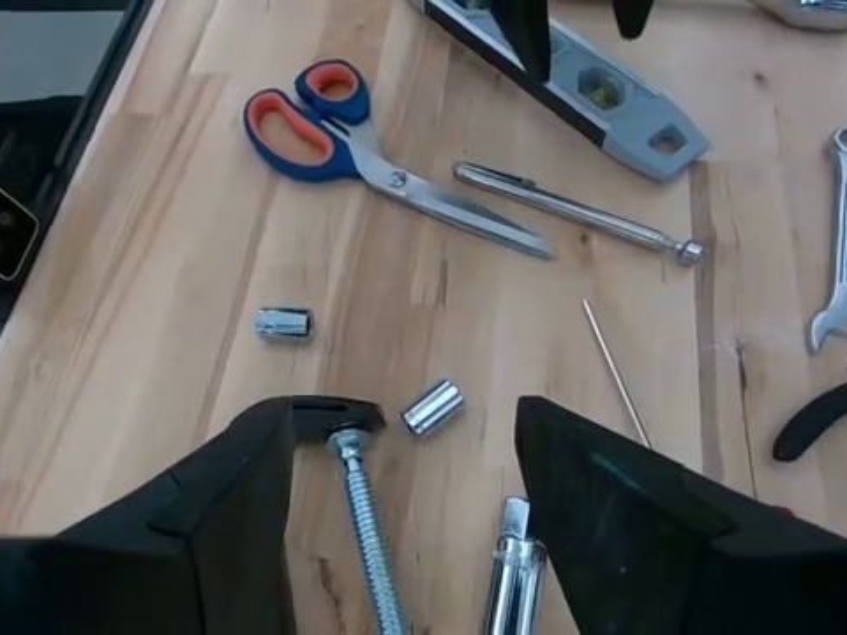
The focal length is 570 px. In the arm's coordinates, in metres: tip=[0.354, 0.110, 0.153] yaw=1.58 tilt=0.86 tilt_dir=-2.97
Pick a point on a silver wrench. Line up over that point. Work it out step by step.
Silver wrench: pixel (844, 247)
Going straight down, the gripper lands at: (443, 530)
Offset right in the picture ≈ 0.195 m
Offset up in the picture ≈ 0.119 m
Picture right, in the arm's axes = (cos(yaw), sin(yaw)) = (cos(1.58), sin(1.58)) = (-0.009, 1.000)
Picture up, in the arm's axes = (-sin(yaw), cos(yaw)) = (-1.000, -0.009)
Move = offset right × picture right + offset up × picture up = 0.195 × (-0.009, 1.000) + 0.119 × (-1.000, -0.009) = (-0.121, 0.194) m
Target = tip + move = (0.354, 0.110) + (-0.121, 0.194) = (0.233, 0.304) m
Distance to move = √((-0.121)² + 0.194²) = 0.229 m
Lined up to begin with (within 0.02 m)? 0.229 ≥ 0.02, so no
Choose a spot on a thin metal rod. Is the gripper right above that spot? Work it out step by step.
Thin metal rod: pixel (572, 210)
Going straight down, the gripper lands at: (443, 530)
Offset right in the picture ≈ 0.077 m
Offset up in the picture ≈ 0.151 m
Picture right, in the arm's axes = (cos(yaw), sin(yaw)) = (cos(1.58), sin(1.58)) = (-0.009, 1.000)
Picture up, in the arm's axes = (-sin(yaw), cos(yaw)) = (-1.000, -0.009)
Move = offset right × picture right + offset up × picture up = 0.077 × (-0.009, 1.000) + 0.151 × (-1.000, -0.009) = (-0.152, 0.076) m
Target = tip + move = (0.354, 0.110) + (-0.152, 0.076) = (0.202, 0.186) m
Distance to move = √((-0.152)² + 0.076²) = 0.170 m
Lined up (within 0.02 m)? 0.170 ≥ 0.02, so no
